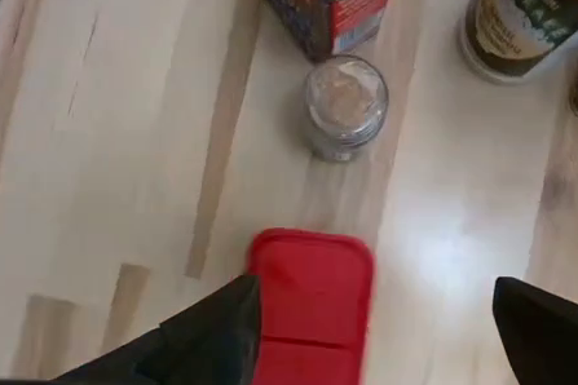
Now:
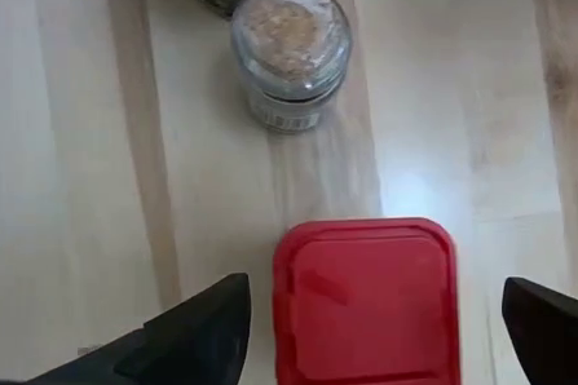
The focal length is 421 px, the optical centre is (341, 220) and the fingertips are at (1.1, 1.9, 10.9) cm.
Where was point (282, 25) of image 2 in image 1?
[339, 89]
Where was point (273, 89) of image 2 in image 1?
[320, 129]
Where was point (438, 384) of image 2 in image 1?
[348, 355]
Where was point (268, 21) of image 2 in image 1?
[331, 83]
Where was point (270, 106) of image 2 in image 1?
[316, 139]
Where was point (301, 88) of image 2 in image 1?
[339, 135]
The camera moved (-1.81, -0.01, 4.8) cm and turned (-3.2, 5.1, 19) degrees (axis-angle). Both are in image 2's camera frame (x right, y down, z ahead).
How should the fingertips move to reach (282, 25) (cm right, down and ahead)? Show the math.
Same point in image 1: (339, 89)
Lens distortion: small
With the camera's turn undone = (339, 89) rotated by (3.2, -5.1, -19) degrees = (254, 76)
Parallax in y = 76 − 25 = 51 px
Pixels from centre = 76 − 220 = -144 px
Depth = (focal length × move down − pixels from centre × move ahead) ÷ parallax = (421 × (-0.01) − (-144) × 4.8) ÷ 51 = (-4.21 − (-691.2)) ÷ 51 = 686.99 ÷ 51 = 13.5 cm
Right of the camera = (x − centre x) × depth ÷ focal length = (282 − 341) × 13.5 ÷ 421 = -1.9 cm
Down from the camera = (y − centre y) × depth ÷ focal length = (25 − 220) × 13.5 ÷ 421 = -6.3 cm
Offset = (right, down, depth) − fingertips = (-1.9, -6.3, 13.5) − (1.1, 1.9, 10.9) = (-3.0, -8.2, 2.6) cm
Between the fingers? no
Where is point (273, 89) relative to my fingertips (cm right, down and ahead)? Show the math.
Same point in image 1: (320, 129)
Lens distortion: small
With the camera's turn undone = (320, 129) rotated by (3.2, -5.1, -19) degrees = (249, 122)
Parallax in y = 122 − 89 = 33 px
Pixels from centre = 122 − 220 = -98 px
Depth = (focal length × move down − pixels from centre × move ahead) ÷ parallax = (421 × (-0.01) − (-98) × 4.8) ÷ 33 = (-4.21 − (-470.4)) ÷ 33 = 466.19 ÷ 33 = 14.1 cm
Right of the camera = (x − centre x) × depth ÷ focal length = (273 − 341) × 14.1 ÷ 421 = -2.3 cm
Down from the camera = (y − centre y) × depth ÷ focal length = (89 − 220) × 14.1 ÷ 421 = -4.4 cm
Offset = (right, down, depth) − fingertips = (-2.3, -4.4, 14.1) − (1.1, 1.9, 10.9) = (-3.4, -6.3, 3.2) cm
Between the fingers? no
